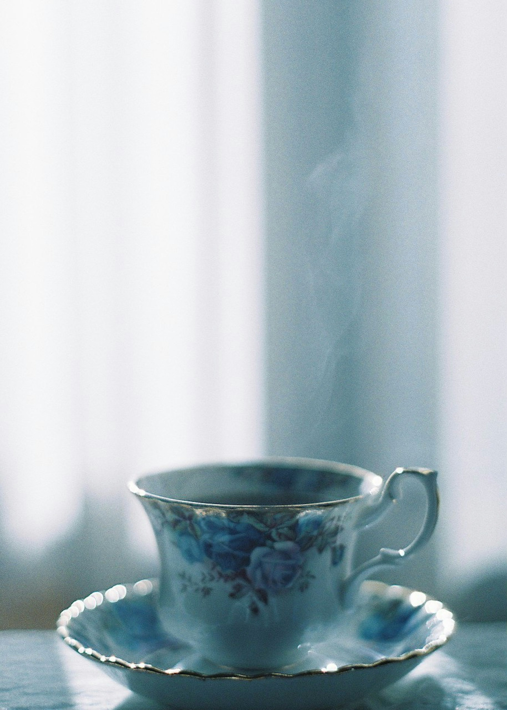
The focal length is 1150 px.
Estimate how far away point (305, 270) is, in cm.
48.5
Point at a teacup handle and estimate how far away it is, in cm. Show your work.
Pixel: (378, 512)
Edges: (345, 607), (430, 471)
Size in pixels = sqrt((430 - 345)**2 + (607 - 471)**2) = 160 px
Real size ~ 5.6 cm
Distance = focal length * real size / size in pixels = 1150 * 5.6 / 160 = 40.2 cm
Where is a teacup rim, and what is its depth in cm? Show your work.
Pixel: (257, 462)
Edges: (129, 488), (383, 479)
Size in pixels = sqrt((383 - 129)**2 + (488 - 479)**2) = 254 px
Real size ~ 9.3 cm
Distance = focal length * real size / size in pixels = 1150 * 9.3 / 254 = 42.1 cm
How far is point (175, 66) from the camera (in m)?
0.473
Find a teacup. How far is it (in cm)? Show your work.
Pixel: (265, 552)
Edges: (161, 588), (436, 496)
Size in pixels = sqrt((436 - 161)**2 + (588 - 496)**2) = 290 px
Real size ~ 9.6 cm
Distance = focal length * real size / size in pixels = 1150 * 9.6 / 290 = 38.1 cm
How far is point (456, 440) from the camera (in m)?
0.495
